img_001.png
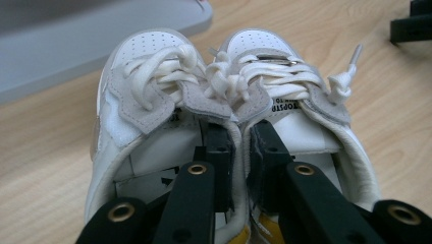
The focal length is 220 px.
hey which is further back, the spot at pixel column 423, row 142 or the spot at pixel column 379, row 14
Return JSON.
{"estimate": "spot at pixel column 379, row 14"}
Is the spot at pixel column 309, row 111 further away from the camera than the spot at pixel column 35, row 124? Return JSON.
{"estimate": false}
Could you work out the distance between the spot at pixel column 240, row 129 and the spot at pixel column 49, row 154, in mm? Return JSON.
{"estimate_mm": 159}
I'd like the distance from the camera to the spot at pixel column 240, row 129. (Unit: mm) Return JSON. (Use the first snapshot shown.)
{"estimate_mm": 95}
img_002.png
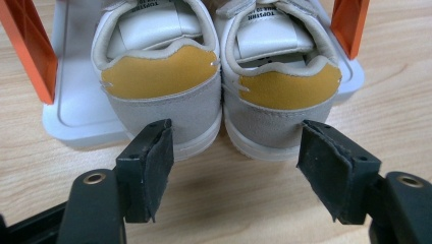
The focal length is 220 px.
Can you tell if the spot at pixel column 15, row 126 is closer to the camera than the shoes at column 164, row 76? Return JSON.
{"estimate": false}
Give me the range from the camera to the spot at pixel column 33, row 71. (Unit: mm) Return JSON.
{"estimate_mm": 139}
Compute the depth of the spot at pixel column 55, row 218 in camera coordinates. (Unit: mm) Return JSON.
{"estimate_mm": 61}
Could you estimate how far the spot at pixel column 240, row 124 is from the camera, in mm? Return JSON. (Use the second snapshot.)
{"estimate_mm": 102}
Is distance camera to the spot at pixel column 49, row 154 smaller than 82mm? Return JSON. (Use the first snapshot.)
{"estimate": false}
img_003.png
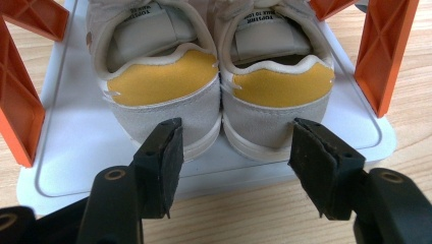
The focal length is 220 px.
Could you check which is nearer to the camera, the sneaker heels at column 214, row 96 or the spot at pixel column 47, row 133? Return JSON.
{"estimate": "sneaker heels at column 214, row 96"}
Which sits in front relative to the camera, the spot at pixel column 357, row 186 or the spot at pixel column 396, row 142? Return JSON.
{"estimate": "spot at pixel column 357, row 186"}
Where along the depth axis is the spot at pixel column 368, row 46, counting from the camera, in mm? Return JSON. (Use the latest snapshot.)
{"estimate_mm": 158}
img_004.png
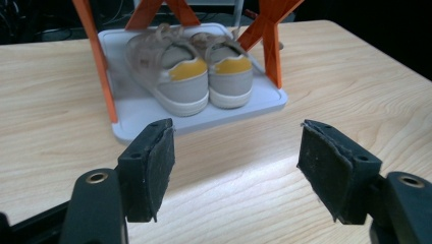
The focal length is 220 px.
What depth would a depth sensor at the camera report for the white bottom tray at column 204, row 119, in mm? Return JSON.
{"estimate_mm": 280}
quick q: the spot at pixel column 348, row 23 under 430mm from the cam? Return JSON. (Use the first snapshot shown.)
{"estimate": true}
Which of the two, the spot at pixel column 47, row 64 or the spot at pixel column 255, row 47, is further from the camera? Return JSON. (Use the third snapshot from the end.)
{"estimate": "spot at pixel column 47, row 64"}
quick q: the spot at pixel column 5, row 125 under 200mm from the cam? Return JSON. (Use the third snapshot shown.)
{"estimate": true}
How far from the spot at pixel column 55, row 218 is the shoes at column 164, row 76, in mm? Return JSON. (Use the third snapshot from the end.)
{"estimate_mm": 53}
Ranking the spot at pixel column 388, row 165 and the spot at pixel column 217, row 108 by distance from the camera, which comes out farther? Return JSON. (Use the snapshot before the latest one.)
{"estimate": "spot at pixel column 388, row 165"}
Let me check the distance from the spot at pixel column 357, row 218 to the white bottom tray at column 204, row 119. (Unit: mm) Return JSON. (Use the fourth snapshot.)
{"estimate_mm": 220}
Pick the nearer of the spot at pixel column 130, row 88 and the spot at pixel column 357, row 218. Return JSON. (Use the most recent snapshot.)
{"estimate": "spot at pixel column 357, row 218"}
